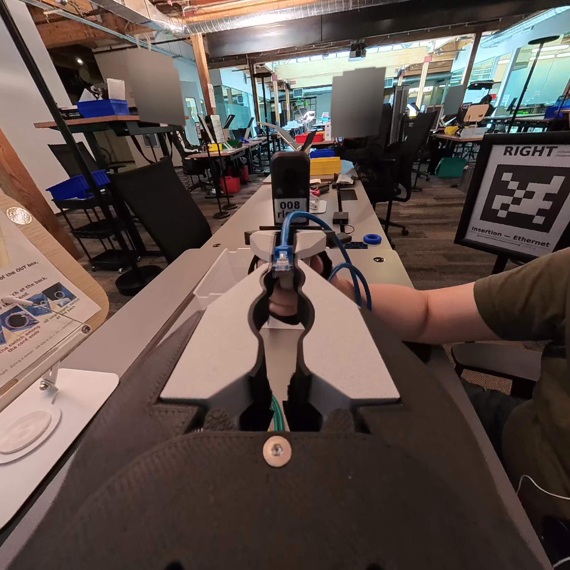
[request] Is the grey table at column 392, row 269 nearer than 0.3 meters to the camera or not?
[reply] no
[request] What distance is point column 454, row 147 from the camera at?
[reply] approximately 4.34 meters
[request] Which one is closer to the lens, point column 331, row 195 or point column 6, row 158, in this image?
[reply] point column 331, row 195
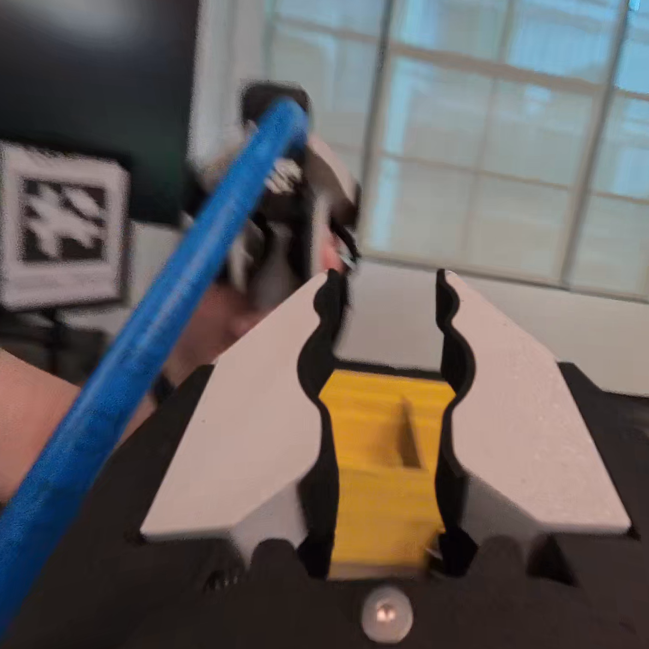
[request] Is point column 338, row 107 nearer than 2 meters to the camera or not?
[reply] no
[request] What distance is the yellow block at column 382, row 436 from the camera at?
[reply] approximately 0.57 meters
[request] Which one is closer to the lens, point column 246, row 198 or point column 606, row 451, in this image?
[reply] point column 606, row 451
